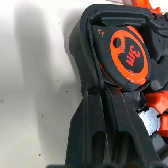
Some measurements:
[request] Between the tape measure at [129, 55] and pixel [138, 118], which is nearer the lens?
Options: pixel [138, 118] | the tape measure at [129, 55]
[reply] pixel [138, 118]
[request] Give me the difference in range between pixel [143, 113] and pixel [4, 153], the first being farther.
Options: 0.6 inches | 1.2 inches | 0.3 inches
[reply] 1.2 inches
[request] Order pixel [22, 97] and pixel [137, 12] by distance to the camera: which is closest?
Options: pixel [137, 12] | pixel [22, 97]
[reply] pixel [22, 97]
